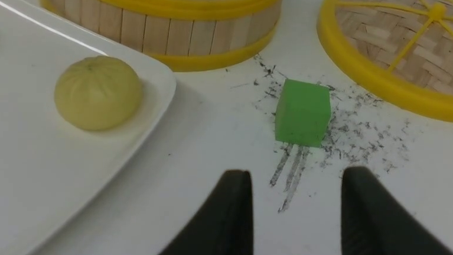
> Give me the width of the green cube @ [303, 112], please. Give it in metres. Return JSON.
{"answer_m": 0.042}
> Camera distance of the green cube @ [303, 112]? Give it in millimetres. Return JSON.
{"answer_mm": 389}
